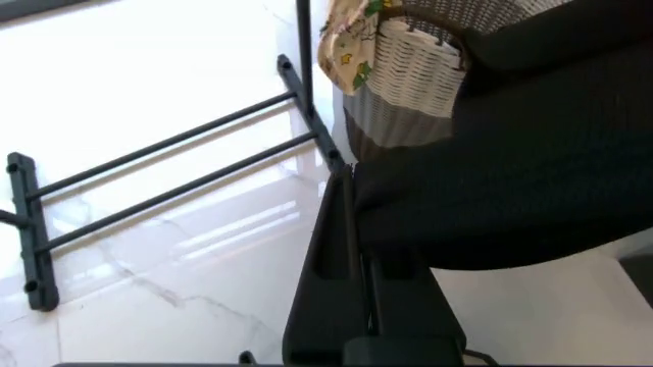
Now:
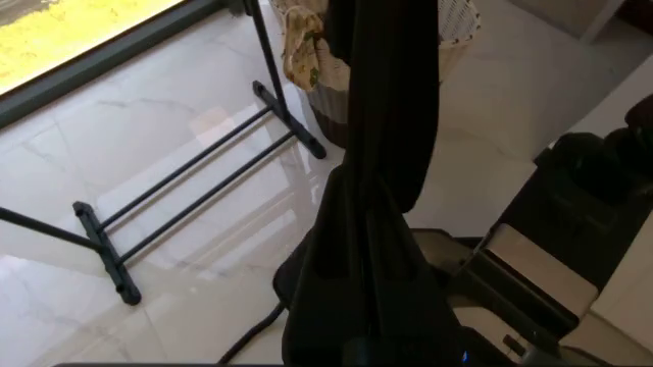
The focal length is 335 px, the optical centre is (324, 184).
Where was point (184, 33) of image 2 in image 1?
out of view
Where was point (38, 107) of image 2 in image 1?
out of view
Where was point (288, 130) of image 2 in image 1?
[307, 130]
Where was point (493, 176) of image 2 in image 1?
[566, 265]
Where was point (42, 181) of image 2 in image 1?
out of view
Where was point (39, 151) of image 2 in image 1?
out of view
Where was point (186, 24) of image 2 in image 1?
out of view
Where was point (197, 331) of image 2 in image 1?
out of view
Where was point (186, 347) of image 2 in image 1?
out of view
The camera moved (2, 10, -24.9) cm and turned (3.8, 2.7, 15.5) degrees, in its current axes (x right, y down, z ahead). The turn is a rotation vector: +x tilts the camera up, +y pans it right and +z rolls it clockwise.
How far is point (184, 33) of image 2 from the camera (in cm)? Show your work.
In image 1: out of view, so can't triangulate
Depth by eye ≈ 109.9 cm
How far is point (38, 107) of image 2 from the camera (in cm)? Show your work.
In image 1: out of view, so can't triangulate
Depth by eye ≈ 99.9 cm
